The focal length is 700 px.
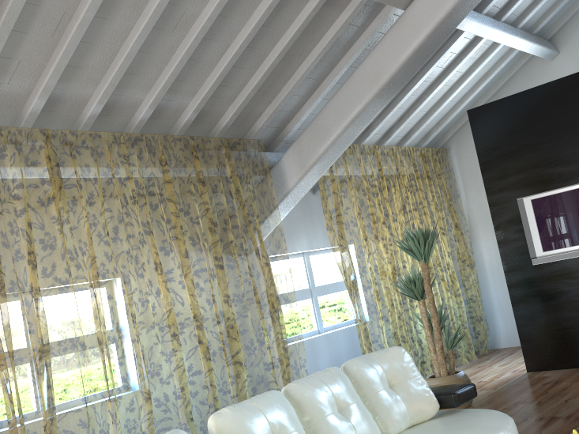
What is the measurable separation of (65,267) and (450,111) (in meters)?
5.29

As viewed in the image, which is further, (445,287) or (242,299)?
(445,287)

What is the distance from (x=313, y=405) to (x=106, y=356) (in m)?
5.80

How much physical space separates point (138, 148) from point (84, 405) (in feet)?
11.2

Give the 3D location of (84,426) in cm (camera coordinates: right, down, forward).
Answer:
(-254, 260, 889)

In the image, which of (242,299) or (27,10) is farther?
(242,299)

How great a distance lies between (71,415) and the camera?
8.93 metres

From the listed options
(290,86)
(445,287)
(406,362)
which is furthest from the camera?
(445,287)

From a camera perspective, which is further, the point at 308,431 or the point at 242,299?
the point at 242,299

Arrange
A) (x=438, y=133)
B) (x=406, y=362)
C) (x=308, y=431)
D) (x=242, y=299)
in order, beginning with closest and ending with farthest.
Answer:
(x=308, y=431)
(x=406, y=362)
(x=438, y=133)
(x=242, y=299)

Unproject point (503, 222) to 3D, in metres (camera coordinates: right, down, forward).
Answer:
(2.07, 0.05, 6.66)

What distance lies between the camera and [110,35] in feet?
14.7

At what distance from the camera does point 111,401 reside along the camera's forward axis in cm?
903

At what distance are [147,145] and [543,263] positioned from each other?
6.17 meters

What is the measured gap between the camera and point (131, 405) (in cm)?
917

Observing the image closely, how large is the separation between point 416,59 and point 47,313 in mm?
6238

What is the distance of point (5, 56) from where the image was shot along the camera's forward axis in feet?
13.7

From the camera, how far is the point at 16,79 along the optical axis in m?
4.38

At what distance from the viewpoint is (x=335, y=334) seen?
306 inches

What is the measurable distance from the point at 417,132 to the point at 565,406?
155 inches

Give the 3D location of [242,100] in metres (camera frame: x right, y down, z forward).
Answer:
(-0.38, -0.94, 5.71)

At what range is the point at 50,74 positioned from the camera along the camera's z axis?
440cm

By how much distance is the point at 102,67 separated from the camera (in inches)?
184
